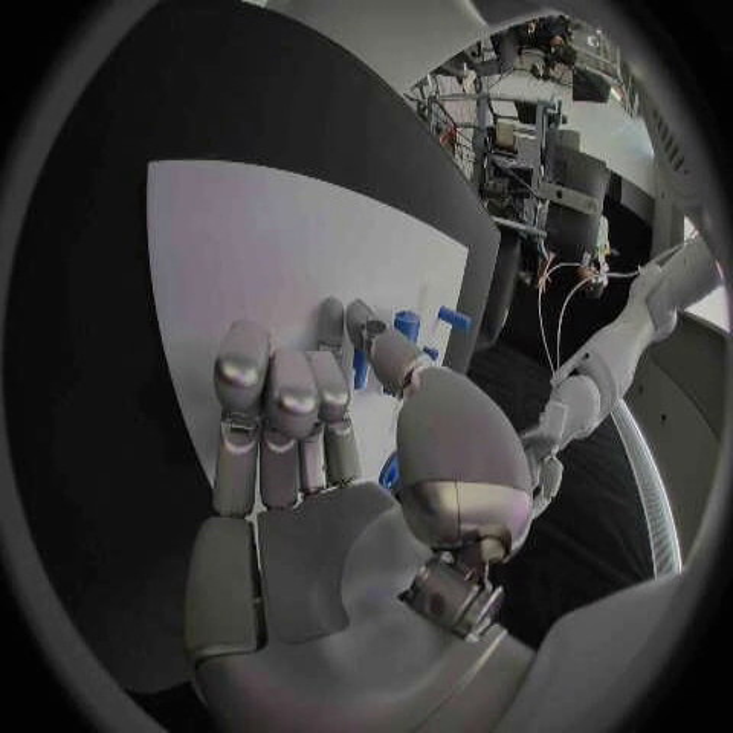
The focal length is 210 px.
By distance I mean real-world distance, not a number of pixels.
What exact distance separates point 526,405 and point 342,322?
91.19 inches

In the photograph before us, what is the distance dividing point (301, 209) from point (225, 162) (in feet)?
0.15

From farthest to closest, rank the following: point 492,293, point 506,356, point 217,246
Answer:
point 506,356 > point 492,293 > point 217,246

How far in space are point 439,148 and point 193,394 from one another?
26.4 centimetres

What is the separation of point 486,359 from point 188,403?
8.651 feet

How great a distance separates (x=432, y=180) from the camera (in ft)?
0.55

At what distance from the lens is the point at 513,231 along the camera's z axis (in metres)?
0.99

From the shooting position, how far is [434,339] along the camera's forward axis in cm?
28.9

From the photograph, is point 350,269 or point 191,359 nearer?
point 191,359

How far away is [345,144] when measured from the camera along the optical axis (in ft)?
0.32

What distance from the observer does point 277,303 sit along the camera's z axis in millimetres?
105

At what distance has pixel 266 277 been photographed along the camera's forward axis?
0.313ft

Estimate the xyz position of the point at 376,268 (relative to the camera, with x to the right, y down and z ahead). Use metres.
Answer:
(0.012, -0.061, 0.151)

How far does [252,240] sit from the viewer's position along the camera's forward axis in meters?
0.08

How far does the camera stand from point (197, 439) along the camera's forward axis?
9.1 centimetres

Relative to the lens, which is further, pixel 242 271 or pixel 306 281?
pixel 306 281

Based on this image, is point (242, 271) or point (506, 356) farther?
point (506, 356)

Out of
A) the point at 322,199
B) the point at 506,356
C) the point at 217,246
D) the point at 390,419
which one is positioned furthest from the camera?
the point at 506,356

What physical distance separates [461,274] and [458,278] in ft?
0.05

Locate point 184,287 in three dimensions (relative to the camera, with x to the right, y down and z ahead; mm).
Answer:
(-78, -27, 67)

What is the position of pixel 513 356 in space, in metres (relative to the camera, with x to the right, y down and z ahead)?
(2.202, -0.101, 2.461)

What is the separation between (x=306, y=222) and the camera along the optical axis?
100mm

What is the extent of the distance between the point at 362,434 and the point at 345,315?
125 mm
